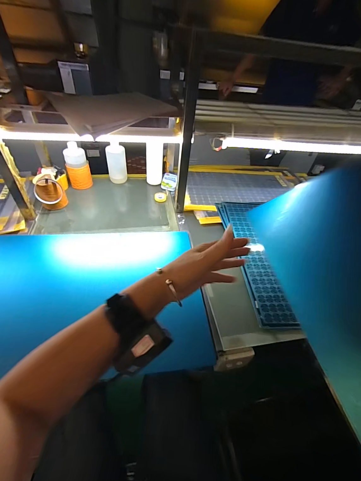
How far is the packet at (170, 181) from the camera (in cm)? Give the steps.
Edge pixels: (171, 173), (167, 191)
Physical size ≈ 7.9 cm
Apparent size = √((171 − 167)² + (191 − 173)²) = 18 px
Focal length ≈ 220 px
Depth = focal length × physical size ÷ apparent size = 220 × 7.9 ÷ 18 = 96.6 cm
